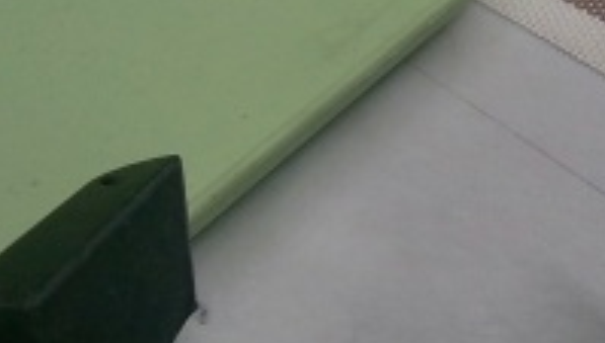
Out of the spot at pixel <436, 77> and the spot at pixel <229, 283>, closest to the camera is the spot at pixel <229, 283>.
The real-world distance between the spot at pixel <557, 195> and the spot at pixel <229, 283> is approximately 71 mm.
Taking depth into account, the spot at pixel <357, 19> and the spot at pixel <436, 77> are 27 mm apart.
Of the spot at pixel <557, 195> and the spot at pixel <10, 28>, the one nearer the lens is the spot at pixel <557, 195>.
